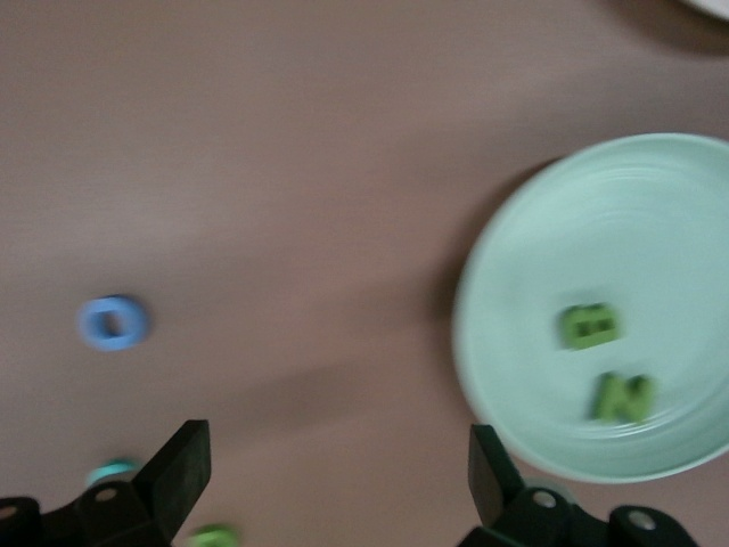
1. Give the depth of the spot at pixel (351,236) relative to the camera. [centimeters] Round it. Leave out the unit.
25
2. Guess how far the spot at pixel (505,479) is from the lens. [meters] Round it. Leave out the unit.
0.12
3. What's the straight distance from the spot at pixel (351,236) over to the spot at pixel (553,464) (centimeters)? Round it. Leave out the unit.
18
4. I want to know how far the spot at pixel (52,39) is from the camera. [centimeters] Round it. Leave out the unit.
22
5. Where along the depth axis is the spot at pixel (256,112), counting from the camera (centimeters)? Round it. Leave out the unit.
23
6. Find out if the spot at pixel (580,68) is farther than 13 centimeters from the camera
Yes.
